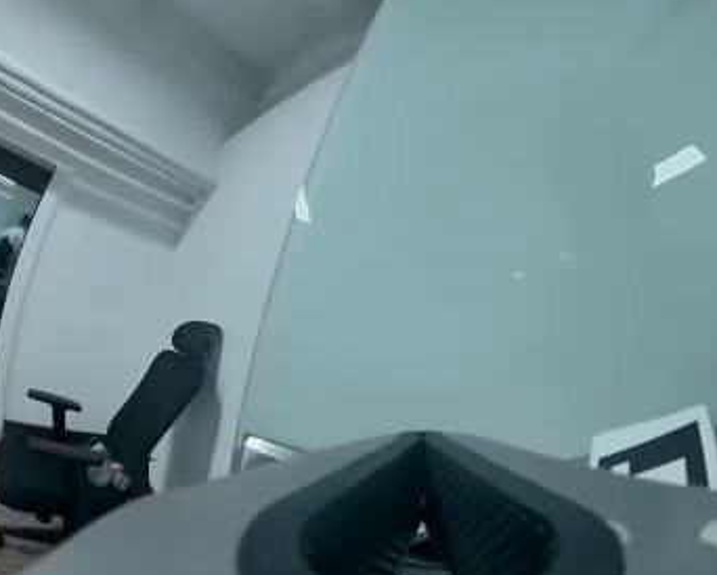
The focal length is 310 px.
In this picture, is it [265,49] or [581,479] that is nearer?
[581,479]

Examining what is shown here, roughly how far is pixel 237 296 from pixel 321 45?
1958mm

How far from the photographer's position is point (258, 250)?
1.315 metres

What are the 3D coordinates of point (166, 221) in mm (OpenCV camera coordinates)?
(-1369, -454, 2131)

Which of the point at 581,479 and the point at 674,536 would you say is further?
the point at 581,479

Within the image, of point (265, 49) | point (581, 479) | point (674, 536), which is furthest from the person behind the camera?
point (265, 49)

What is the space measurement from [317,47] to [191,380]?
232.6cm

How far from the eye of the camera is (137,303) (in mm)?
2006

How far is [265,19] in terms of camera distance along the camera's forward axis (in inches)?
74.75

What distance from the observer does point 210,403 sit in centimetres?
123.2

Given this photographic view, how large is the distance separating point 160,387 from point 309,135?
1244mm

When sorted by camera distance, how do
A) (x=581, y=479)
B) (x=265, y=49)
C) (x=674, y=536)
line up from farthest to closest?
(x=265, y=49) → (x=581, y=479) → (x=674, y=536)

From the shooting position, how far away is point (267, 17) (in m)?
1.882

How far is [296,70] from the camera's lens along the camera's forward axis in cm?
212.5

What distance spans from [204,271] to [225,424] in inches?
33.95

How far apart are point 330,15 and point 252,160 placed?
1180 millimetres

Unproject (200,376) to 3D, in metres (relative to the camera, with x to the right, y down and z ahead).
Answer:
(-0.608, 0.334, 1.164)

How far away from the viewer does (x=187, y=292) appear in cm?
174.9

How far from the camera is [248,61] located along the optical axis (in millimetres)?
2301

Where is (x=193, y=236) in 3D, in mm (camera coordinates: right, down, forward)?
(-1072, -324, 1995)

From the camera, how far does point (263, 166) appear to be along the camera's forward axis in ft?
5.274

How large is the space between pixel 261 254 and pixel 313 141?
1.768 feet
